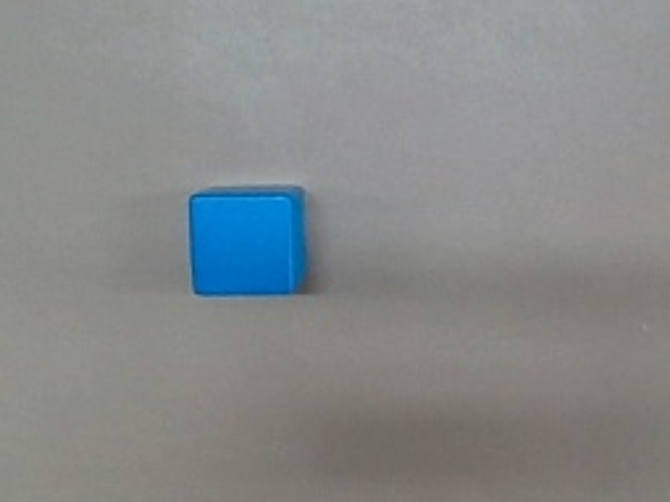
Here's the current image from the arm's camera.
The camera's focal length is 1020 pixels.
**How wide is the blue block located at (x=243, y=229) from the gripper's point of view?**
about 5.5 centimetres

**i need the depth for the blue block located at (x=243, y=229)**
about 49.1 centimetres

